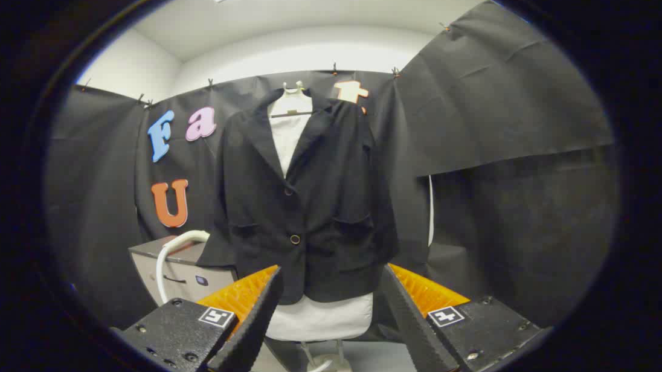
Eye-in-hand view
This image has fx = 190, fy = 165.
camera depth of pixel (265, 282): 11 cm
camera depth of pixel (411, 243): 90 cm
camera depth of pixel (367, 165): 48 cm
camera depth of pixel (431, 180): 92 cm
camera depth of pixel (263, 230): 42 cm
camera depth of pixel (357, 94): 97 cm
